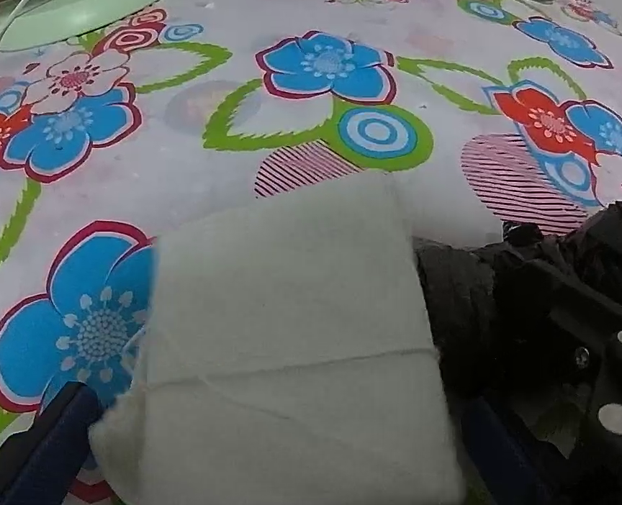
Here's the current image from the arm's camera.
### The surface at (97, 286): more than 3 in from the lens or not? Yes or no?
Yes

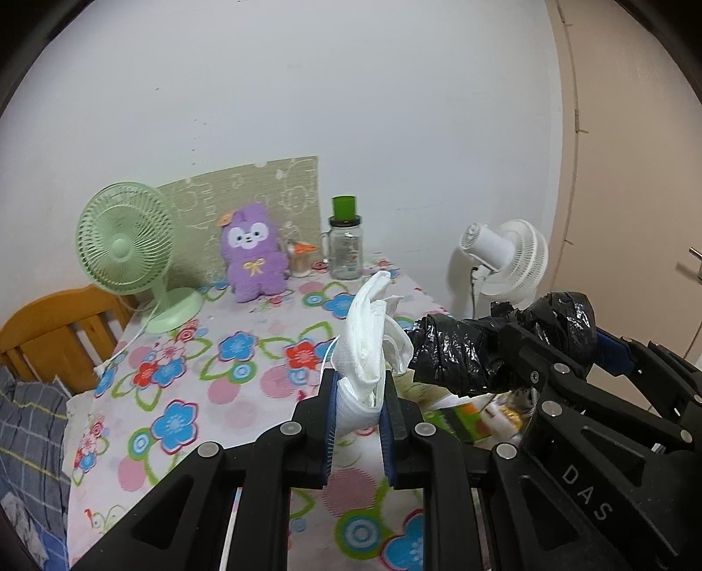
### The surface at (233, 468): more than 4 in from the lens or not? Yes or no?
No

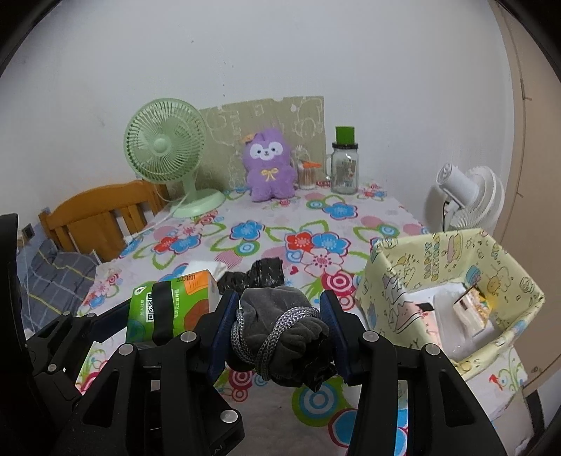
### The surface at (330, 109): more than 40 in from the lens or not? Yes or no?
No

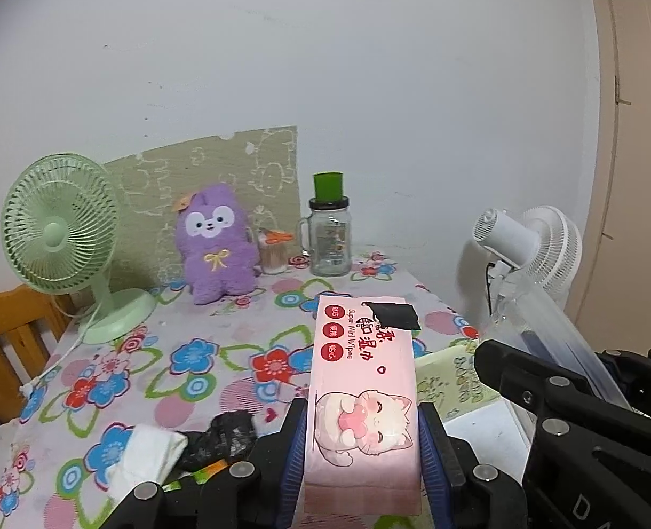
### The surface at (239, 145): more than 10 in from the lens or not? Yes or no?
Yes

